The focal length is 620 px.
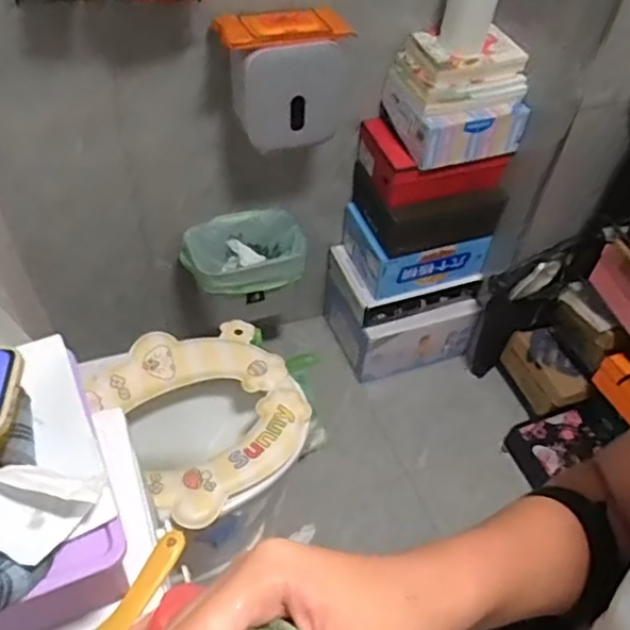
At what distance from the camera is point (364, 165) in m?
1.501

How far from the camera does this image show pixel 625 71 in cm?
121.8

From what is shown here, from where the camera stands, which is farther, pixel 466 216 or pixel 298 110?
pixel 466 216

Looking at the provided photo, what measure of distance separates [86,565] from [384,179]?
1115 mm

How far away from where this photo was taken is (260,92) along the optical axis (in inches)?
47.60

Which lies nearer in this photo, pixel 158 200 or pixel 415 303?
pixel 158 200

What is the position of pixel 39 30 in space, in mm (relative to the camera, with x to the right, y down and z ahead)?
(-463, -475, 1122)

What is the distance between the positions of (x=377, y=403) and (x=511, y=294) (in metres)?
0.457

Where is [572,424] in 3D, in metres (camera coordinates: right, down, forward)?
(0.692, 0.296, 1.628)

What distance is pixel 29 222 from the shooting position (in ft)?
4.382

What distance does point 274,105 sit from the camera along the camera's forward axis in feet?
4.048

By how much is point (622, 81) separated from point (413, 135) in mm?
414

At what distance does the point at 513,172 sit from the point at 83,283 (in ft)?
3.355

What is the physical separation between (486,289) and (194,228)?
0.781 m

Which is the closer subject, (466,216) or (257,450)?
(257,450)

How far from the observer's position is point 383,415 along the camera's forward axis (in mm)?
1668

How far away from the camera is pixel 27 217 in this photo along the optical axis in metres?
1.330

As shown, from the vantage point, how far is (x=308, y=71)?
3.919 feet

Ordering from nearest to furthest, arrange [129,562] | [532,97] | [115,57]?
1. [129,562]
2. [115,57]
3. [532,97]

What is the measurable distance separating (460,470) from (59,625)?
122.5 cm

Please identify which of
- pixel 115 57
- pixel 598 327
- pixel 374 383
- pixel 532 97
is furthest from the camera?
pixel 374 383

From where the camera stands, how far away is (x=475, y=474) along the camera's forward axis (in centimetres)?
159.8

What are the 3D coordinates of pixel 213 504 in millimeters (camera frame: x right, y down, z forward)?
(-167, 316, 1008)
